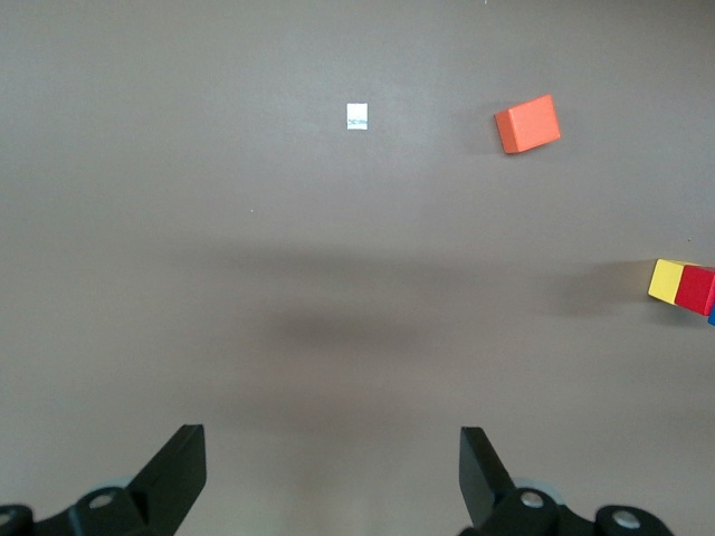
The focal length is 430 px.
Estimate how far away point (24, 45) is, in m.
0.48
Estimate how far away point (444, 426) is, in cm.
60.0
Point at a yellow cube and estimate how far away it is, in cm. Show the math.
Pixel: (669, 280)
Edges: (663, 299), (678, 260)
Apparent span = √((678 − 663)² + (299 − 260)²) = 42 px
Real span ≈ 5.3 cm
Depth = focal length × real span / apparent span = 430 × 5.3 / 42 = 54.3 cm
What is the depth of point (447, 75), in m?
0.50
